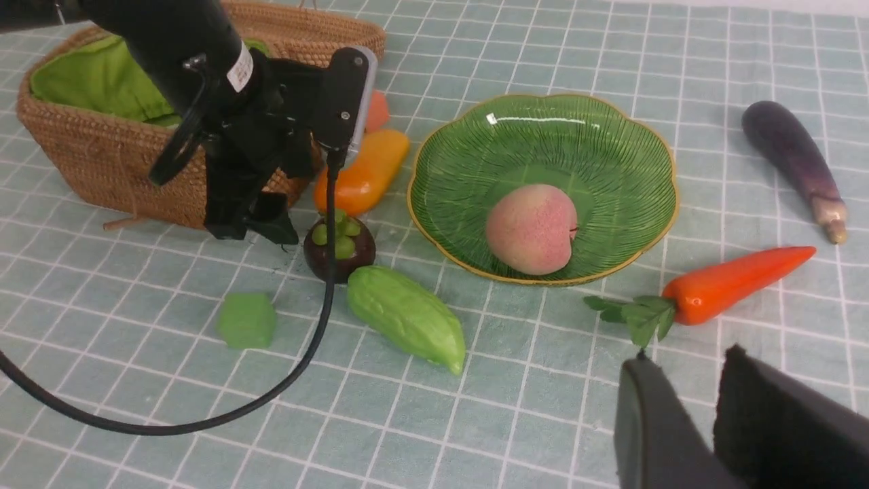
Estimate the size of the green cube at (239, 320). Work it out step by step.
Real span ≈ 4.8 cm
Edge pixels: (218, 320), (276, 320)
Span in pixels = 276 − 218 = 58 px
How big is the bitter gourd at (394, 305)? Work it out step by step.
Real span ≈ 12.1 cm
Edge pixels: (350, 275), (465, 354)
Span in pixels = √((465 − 350)² + (354 − 275)²) = 140 px
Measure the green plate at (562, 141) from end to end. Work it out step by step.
Real span ≈ 24.8 cm
Edge pixels: (408, 191), (677, 188)
Span in pixels = √((677 − 408)² + (191 − 188)²) = 269 px
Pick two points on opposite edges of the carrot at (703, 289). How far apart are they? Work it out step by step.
Real span ≈ 4.0 cm
Edge pixels: (698, 269), (711, 318)
Span in pixels = √((711 − 698)² + (318 − 269)²) = 51 px
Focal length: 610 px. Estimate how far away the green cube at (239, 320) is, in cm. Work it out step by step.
Depth = focal length × real span ÷ span in pixels = 610 × 4.8 ÷ 58 = 50.5 cm
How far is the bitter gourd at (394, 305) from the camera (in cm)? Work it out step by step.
Depth = focal length × real span ÷ span in pixels = 610 × 12.1 ÷ 140 = 52.7 cm
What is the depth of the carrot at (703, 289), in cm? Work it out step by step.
Depth = focal length × real span ÷ span in pixels = 610 × 4.0 ÷ 51 = 47.8 cm
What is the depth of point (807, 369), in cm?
47.6
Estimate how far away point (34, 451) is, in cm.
49.5
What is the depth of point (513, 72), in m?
0.740
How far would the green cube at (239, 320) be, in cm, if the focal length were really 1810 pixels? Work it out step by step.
Depth = focal length × real span ÷ span in pixels = 1810 × 4.8 ÷ 58 = 149.8 cm
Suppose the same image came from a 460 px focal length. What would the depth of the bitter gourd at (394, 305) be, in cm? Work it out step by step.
Depth = focal length × real span ÷ span in pixels = 460 × 12.1 ÷ 140 = 39.8 cm
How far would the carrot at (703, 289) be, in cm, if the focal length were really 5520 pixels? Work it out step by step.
Depth = focal length × real span ÷ span in pixels = 5520 × 4.0 ÷ 51 = 432.9 cm
